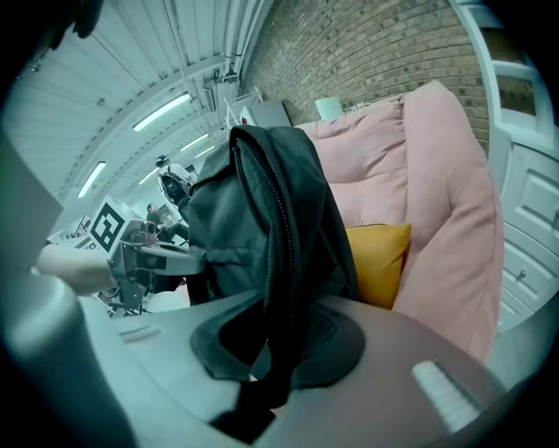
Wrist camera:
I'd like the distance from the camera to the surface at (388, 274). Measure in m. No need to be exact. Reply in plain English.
The depth of the surface at (388, 274) is 0.18 m.
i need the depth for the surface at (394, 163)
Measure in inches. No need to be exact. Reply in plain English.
The range from the camera to the surface at (394, 163) is 9 in.
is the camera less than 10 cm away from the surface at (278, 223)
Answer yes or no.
yes
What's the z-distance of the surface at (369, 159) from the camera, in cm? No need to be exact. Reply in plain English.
The surface at (369, 159) has a depth from the camera of 28 cm.
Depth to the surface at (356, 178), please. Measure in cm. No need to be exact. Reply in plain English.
The surface at (356, 178) is at a depth of 33 cm.
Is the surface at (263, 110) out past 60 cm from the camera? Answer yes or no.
yes
